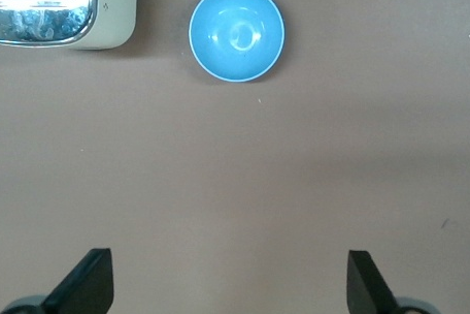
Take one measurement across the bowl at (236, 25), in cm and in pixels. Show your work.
True span ~ 13.6 cm
Edge pixels: (190, 33), (283, 33)
Apparent span = 283 - 190 = 93 px
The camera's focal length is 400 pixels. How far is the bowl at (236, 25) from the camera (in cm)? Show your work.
Distance from the camera = focal length * true span / apparent span = 400 * 13.6 / 93 = 58.5 cm
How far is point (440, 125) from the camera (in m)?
0.637
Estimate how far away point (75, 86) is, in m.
0.626
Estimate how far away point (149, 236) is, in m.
0.663
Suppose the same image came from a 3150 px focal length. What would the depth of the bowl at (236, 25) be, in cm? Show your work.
Distance from the camera = focal length * true span / apparent span = 3150 * 13.6 / 93 = 460.6 cm
